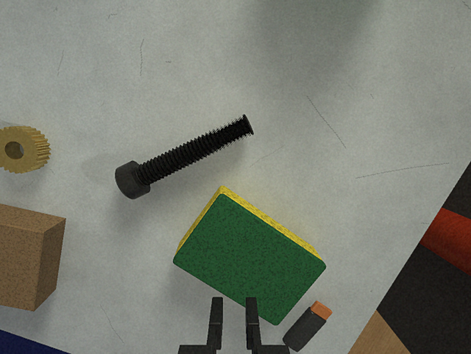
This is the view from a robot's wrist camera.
[INFO] the box at 29,256 L/R of the jaws: left
[INFO] lateral gap from the gripper to the sponge at 249,256 (centimetres; positive means left): -1.0
[INFO] EE-frame vertical error the bolt (centimetres; count up as positive): 8.5
[INFO] TCP vertical move in camera frame for the sponge at 249,256: up
[INFO] end effector approach distance the gear (centimetres): 3.7
[INFO] the bolt left/right of gripper: left
[INFO] Image up/down needed from the gripper's centerline for the box at 29,256: up
[INFO] finger alignment to the gear (centimetres; count left and up as positive): (13.5, 9.3)
